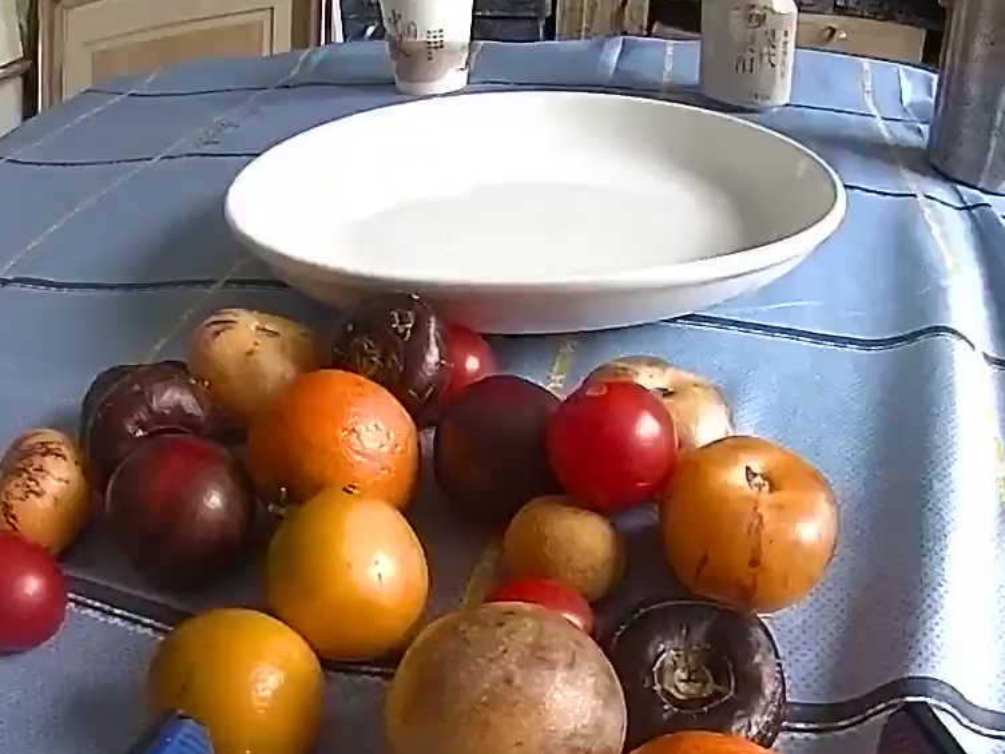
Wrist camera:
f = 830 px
The width of the tomato at (608, 443) is 3.0 centimetres.
From where the picture was taken, the white plate is about 36.3 centimetres away.
The depth of the can at (749, 20) is 46.5 centimetres.
From where the picture was taken, the tomato at (608, 443) is about 18.7 centimetres away.
